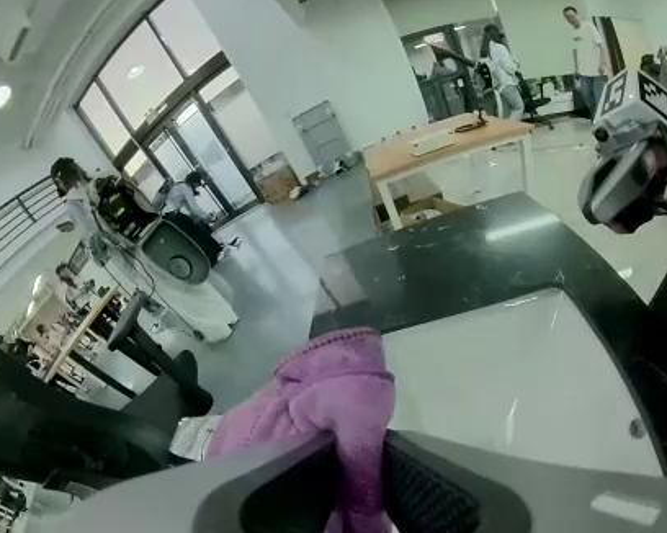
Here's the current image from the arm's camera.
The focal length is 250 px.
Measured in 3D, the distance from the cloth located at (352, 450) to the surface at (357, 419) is 14 millimetres.
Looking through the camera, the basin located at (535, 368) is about 216 millimetres away.
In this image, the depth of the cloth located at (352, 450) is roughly 85 millimetres.
